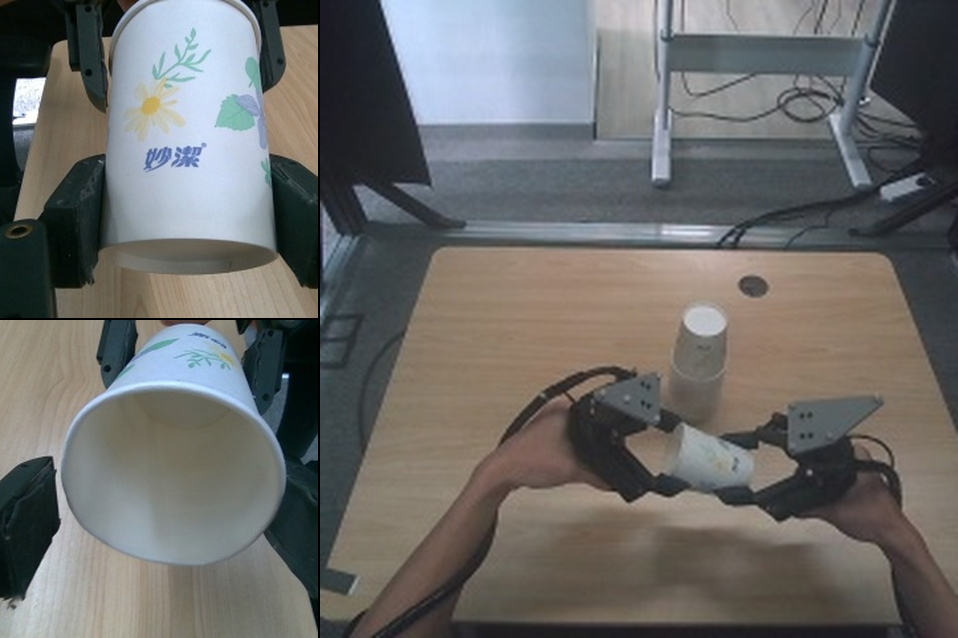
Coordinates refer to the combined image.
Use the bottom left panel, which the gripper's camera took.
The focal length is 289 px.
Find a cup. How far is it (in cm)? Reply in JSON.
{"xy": [171, 479], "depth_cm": 12.9}
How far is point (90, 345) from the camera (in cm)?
35.5
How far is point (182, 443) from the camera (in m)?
0.151
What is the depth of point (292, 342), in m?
0.332
